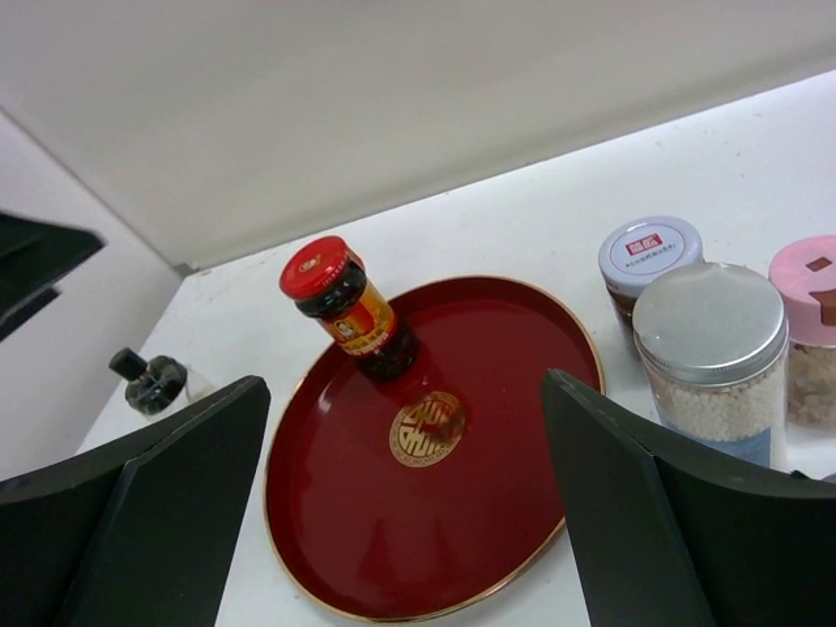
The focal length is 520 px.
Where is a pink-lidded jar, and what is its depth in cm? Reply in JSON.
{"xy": [813, 315], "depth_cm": 24.3}
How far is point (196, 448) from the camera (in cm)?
10.2
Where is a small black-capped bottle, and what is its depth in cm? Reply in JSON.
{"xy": [150, 379], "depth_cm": 48.6}
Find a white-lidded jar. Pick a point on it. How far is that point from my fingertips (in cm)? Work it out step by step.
Where the fingertips would meet: pixel (402, 385), depth: about 14.9 cm
White-lidded jar: pixel (649, 255), depth: about 31.8 cm
Ahead = object depth - fingertip depth = 31.8 - 14.9 = 16.9 cm
Right of the fingertips: about 14.8 cm
Down from the fingertips: about -5.8 cm
Total distance = sqrt(ahead^2 + right^2 + down^2) = sqrt(16.9^2 + 14.8^2 + (-5.8)^2) = 23.2 cm
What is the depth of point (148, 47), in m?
0.62
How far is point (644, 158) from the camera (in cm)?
52.3
